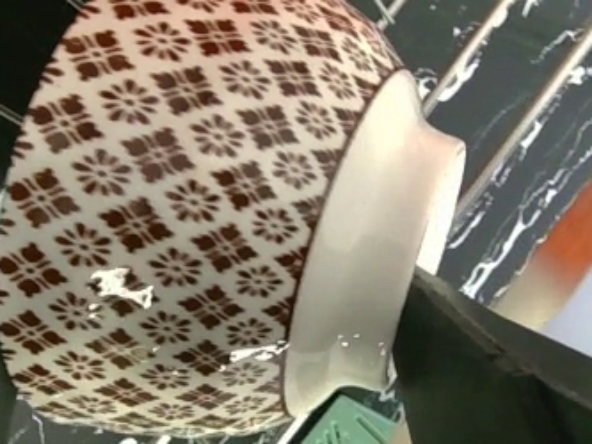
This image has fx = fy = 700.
Under 0.3 m from the camera, the spot at pixel <352, 249>? (Y/N) Answer: Y
Say which is nearer to the lens: the spot at pixel <36, 118> or the spot at pixel <509, 7>. Answer: It looks like the spot at pixel <36, 118> is nearer.
Camera-to-spot at pixel <301, 180> range in m? Answer: Somewhere near 0.106 m.
